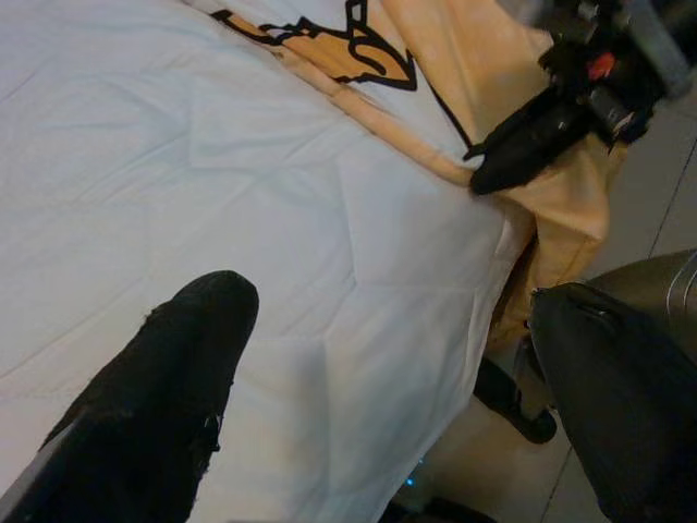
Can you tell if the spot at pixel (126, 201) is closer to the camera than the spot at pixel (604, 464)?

no

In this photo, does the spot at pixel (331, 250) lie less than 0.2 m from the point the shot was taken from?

no

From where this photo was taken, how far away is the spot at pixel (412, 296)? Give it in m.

0.270 m

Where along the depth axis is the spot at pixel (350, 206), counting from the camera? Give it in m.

0.273 m

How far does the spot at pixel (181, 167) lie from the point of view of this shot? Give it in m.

0.280 m

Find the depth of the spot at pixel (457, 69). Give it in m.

0.304 m

